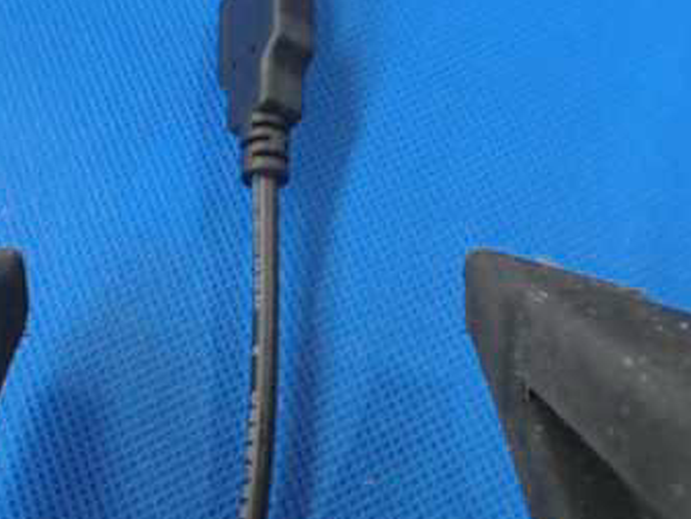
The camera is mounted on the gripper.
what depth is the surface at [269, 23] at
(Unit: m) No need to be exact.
0.19 metres

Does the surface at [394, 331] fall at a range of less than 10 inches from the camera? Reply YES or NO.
YES

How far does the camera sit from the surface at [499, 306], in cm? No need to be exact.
14 centimetres

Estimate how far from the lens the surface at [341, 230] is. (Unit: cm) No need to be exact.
19 centimetres

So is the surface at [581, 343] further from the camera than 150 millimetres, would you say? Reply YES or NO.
NO

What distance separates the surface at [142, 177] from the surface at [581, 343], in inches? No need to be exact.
4 inches

